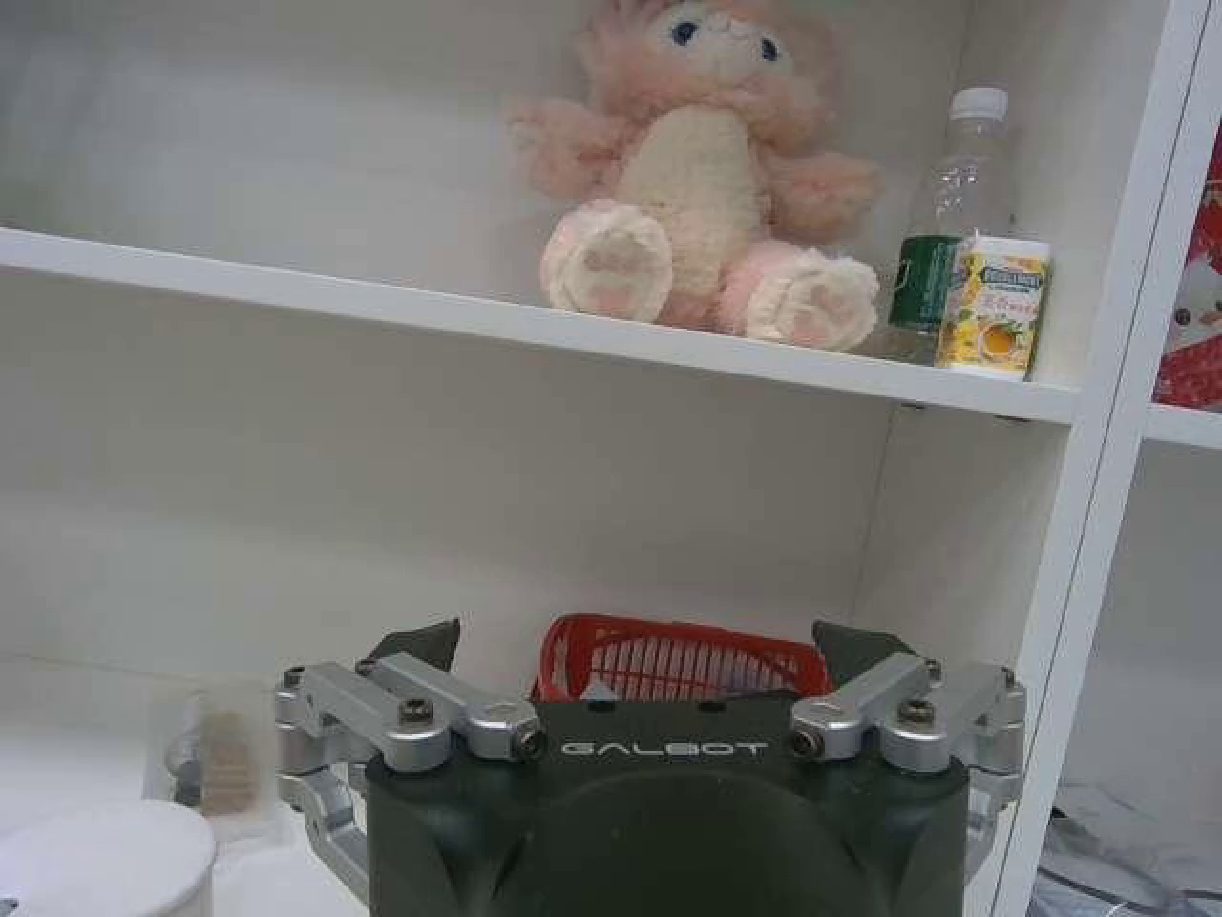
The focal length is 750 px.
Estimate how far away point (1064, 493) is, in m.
0.383
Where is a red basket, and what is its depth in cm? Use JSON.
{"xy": [646, 660], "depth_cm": 63.0}
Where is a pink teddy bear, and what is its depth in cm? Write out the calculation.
Position in the image: (690, 167)
Opposite edges: (531, 174), (877, 174)
Apparent size = 877 - 531 = 346 px
True size: about 22.8 cm
Depth = focal length * true size / apparent size = 750 * 22.8 / 346 = 49.4 cm
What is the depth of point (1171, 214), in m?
0.365
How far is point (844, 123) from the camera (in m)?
0.583
